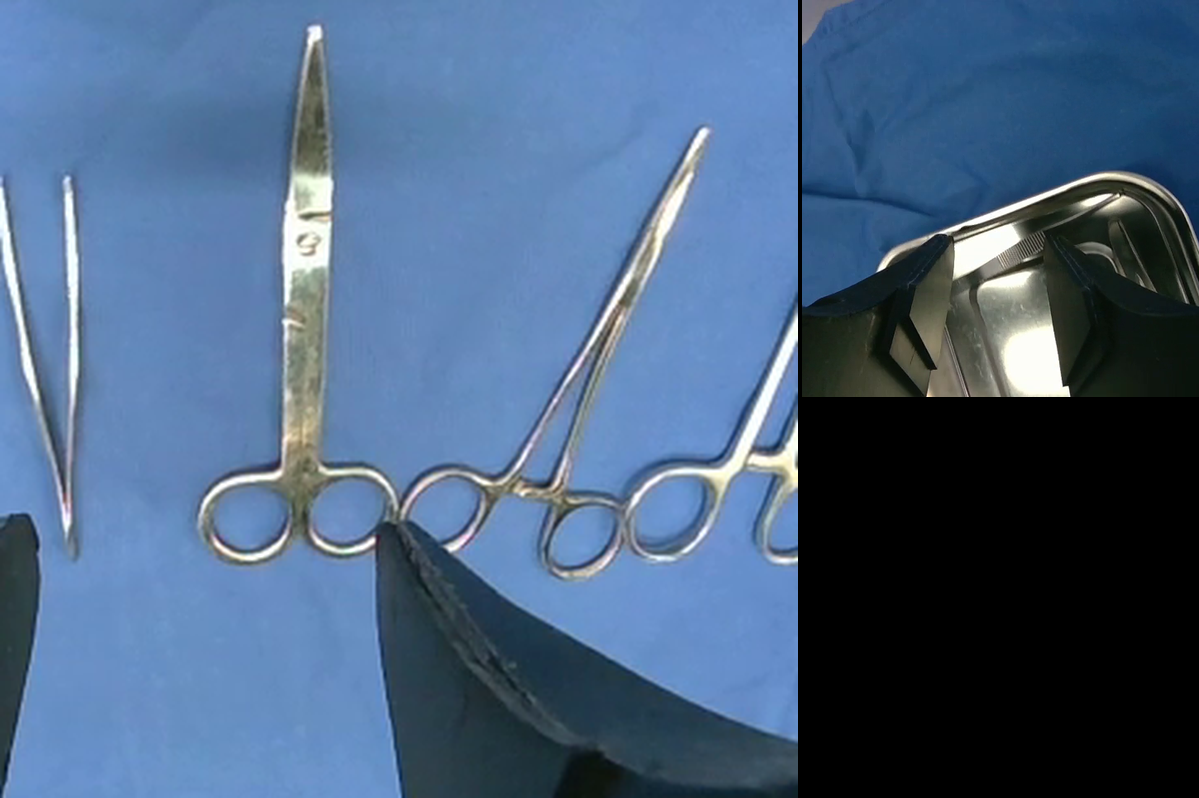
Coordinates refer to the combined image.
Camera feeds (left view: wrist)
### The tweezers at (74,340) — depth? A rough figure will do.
About 23 centimeters.

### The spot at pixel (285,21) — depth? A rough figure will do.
About 21 centimeters.

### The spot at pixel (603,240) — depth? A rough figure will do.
About 25 centimeters.

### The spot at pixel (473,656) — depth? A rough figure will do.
About 9 centimeters.

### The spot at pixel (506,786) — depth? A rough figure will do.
About 8 centimeters.

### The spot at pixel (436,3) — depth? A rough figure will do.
About 22 centimeters.

